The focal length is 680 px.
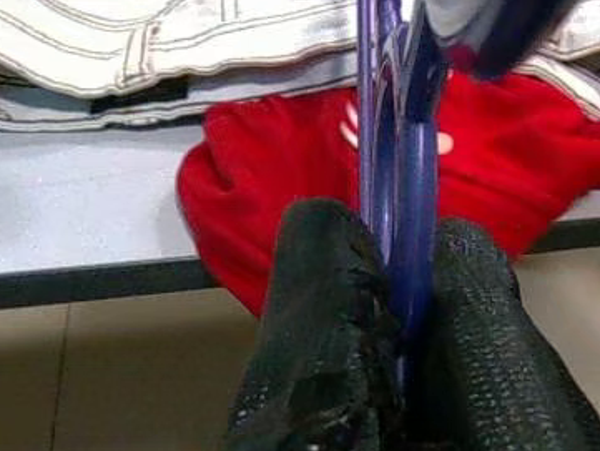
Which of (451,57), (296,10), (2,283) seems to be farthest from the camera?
(296,10)

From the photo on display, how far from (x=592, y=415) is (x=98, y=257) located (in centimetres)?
18.1

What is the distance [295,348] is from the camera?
0.06 m

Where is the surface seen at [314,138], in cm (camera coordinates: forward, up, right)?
(23.9, 3.1, 0.6)

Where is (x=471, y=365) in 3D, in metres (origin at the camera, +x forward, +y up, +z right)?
(0.062, -0.013, 0.016)

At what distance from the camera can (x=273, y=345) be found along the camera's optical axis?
0.212ft

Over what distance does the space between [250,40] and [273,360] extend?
21.8 cm

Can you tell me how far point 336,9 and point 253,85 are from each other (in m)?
0.05

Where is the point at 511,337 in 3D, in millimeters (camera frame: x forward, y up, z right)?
(64, -11, 20)

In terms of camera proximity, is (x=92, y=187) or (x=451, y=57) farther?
(x=92, y=187)

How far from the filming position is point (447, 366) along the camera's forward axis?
63mm

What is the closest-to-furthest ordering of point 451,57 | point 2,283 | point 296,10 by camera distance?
point 451,57, point 2,283, point 296,10

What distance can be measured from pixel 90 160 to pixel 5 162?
0.03m

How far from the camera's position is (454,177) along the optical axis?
0.716ft

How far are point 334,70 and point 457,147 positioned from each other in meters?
0.06

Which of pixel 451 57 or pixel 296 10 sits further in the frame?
pixel 296 10

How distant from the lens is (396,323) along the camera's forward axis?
0.219ft

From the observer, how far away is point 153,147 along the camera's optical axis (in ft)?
0.84

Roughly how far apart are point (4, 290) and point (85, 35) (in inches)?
5.00

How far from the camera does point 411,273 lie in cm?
7.1

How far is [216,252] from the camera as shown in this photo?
0.21 metres

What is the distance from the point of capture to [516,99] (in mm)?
240
